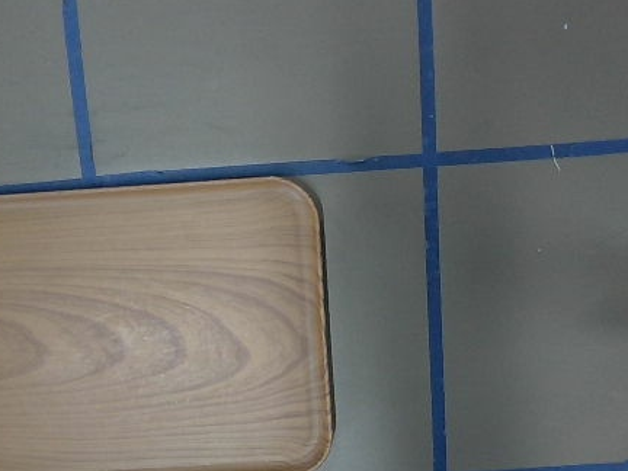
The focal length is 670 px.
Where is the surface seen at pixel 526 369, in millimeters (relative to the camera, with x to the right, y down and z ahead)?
(158, 100, 502)

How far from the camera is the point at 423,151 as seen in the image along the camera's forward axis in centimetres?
48.3

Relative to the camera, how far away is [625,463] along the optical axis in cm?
51.1

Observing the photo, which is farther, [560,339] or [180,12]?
[560,339]

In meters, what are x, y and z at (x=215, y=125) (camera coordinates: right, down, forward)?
(-0.070, -0.078, 0.477)

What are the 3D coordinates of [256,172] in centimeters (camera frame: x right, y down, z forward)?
(-4.1, -4.5, 48.1)

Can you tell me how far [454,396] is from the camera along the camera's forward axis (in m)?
0.503

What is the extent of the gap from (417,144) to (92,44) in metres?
0.239

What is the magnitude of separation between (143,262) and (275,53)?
6.96 inches

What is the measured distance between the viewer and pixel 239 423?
50.0cm

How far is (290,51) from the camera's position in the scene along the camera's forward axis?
47.3 centimetres

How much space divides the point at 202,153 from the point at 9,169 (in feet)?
0.459

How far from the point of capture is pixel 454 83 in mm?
478

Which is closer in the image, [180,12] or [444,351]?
[180,12]

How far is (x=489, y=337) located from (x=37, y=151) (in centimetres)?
35.5

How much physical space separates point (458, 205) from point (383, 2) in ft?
0.495

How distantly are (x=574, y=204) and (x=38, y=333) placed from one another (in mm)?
402

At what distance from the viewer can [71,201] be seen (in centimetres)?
48.0

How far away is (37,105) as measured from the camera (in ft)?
1.552

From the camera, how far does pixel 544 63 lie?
47.8 centimetres
